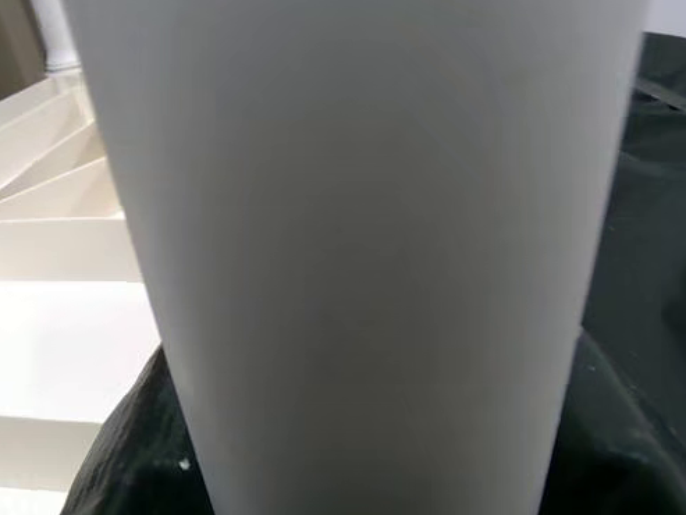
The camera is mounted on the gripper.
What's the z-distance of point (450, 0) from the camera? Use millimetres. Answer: About 40 millimetres from the camera.
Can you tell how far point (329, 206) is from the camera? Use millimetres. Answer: 47 millimetres.
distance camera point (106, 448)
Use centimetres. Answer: Point (106, 448) sits about 5.9 centimetres away.
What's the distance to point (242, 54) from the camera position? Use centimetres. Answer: Roughly 4.2 centimetres.
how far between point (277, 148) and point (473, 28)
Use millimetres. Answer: approx 17 millimetres
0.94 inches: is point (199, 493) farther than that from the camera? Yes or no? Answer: Yes
